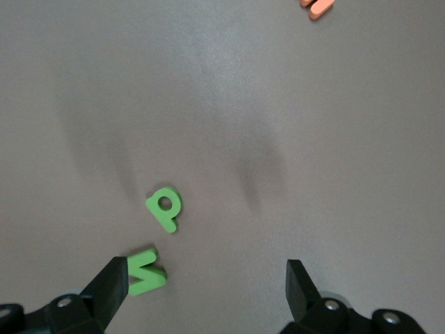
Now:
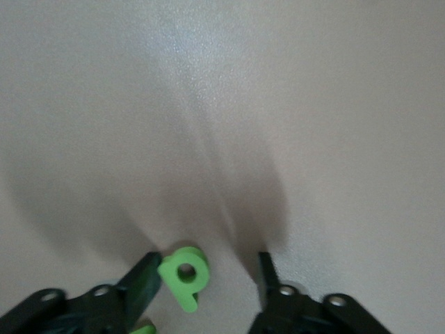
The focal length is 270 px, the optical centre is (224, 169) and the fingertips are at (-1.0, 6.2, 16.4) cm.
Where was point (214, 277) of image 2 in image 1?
[188, 207]
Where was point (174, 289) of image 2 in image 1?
[158, 216]
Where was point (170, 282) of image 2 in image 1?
[154, 211]
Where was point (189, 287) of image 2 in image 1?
[168, 213]
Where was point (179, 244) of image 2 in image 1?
[159, 185]
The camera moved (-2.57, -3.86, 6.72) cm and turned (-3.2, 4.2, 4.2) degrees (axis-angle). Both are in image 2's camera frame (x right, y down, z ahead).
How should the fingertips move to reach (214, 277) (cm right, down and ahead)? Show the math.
Same point in image 1: (188, 207)
Lens distortion: small
Without the rotation = (188, 207) rotated by (3.2, -4.2, -4.2) degrees = (170, 195)
Parallax in y = 195 − 277 = -82 px
Pixels from centre = 195 − 169 = 26 px
Depth = (focal length × move down − pixels from centre × move ahead) ÷ parallax = (270 × (-3.86) − 26 × 6.72) ÷ (-82) = (-1042.2 − 174.72) ÷ (-82) = -1216.92 ÷ (-82) = 14.8 cm
Right of the camera = (x − centre x) × depth ÷ focal length = (214 − 224) × 14.8 ÷ 270 = -0.5 cm
Down from the camera = (y − centre y) × depth ÷ focal length = (277 − 169) × 14.8 ÷ 270 = 5.9 cm
From the fingertips = (right, down, depth) − fingertips = (-0.5, 5.9, 14.8) − (-1.0, 6.2, 16.4) = (0.5, -0.3, -1.6) cm
If I closed now, would that point be between the fingertips? yes
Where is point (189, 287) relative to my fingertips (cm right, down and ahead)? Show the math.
Same point in image 1: (168, 213)
Lens distortion: small
Without the rotation = (168, 213) rotated by (3.2, -4.2, -4.2) degrees = (150, 203)
Parallax in y = 203 − 287 = -84 px
Pixels from centre = 203 − 169 = 34 px
Depth = (focal length × move down − pixels from centre × move ahead) ÷ parallax = (270 × (-3.86) − 34 × 6.72) ÷ (-84) = (-1042.2 − 228.48) ÷ (-84) = -1270.68 ÷ (-84) = 15.1 cm
Right of the camera = (x − centre x) × depth ÷ focal length = (189 − 224) × 15.1 ÷ 270 = -2.0 cm
Down from the camera = (y − centre y) × depth ÷ focal length = (287 − 169) × 15.1 ÷ 270 = 6.6 cm
From the fingertips = (right, down, depth) − fingertips = (-2.0, 6.6, 15.1) − (-1.0, 6.2, 16.4) = (-1.0, 0.4, -1.3) cm
If I closed now, would that point be between the fingertips? yes
